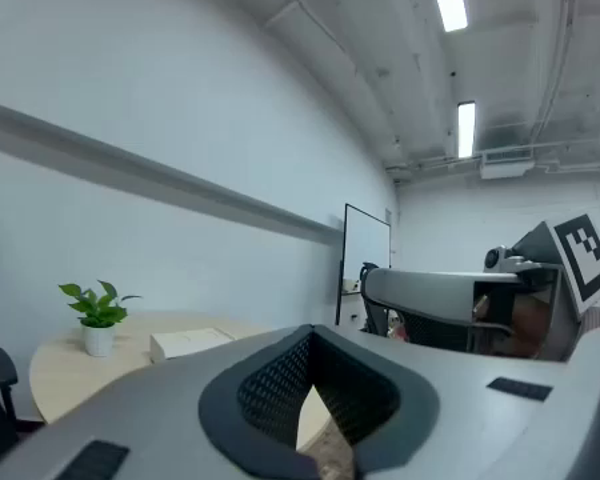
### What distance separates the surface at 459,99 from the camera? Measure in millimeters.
1973

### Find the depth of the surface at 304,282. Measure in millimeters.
1878

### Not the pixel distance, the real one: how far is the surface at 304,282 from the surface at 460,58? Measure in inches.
125.0

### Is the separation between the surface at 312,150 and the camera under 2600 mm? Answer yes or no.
yes

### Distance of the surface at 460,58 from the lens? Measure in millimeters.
1404

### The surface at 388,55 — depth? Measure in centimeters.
164.4

